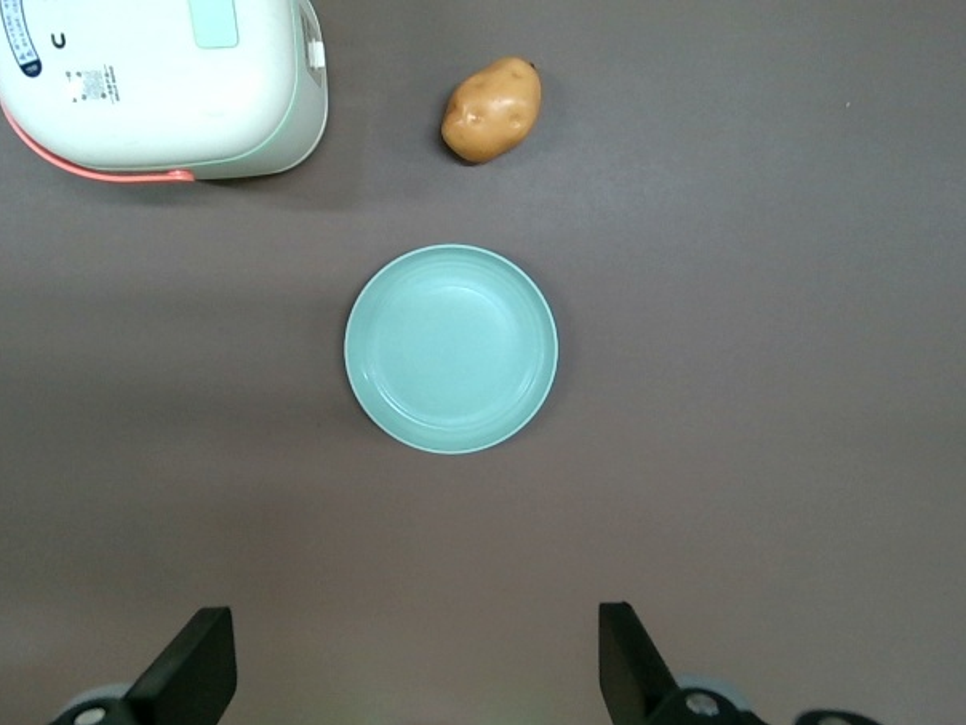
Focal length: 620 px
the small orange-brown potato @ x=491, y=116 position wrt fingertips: right by 3.2 cm; up by 22.6 cm; forward by 37.7 cm
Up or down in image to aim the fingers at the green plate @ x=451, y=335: up
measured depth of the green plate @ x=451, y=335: 58.9 cm
